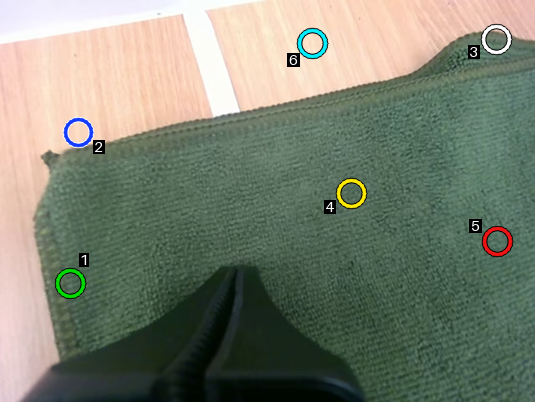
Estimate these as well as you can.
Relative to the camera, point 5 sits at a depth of 141 millimetres.
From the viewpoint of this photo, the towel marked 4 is 140 millimetres away.
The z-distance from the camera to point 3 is 158 millimetres.
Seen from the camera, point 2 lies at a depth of 133 millimetres.
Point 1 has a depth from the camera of 119 millimetres.
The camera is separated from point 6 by 153 millimetres.
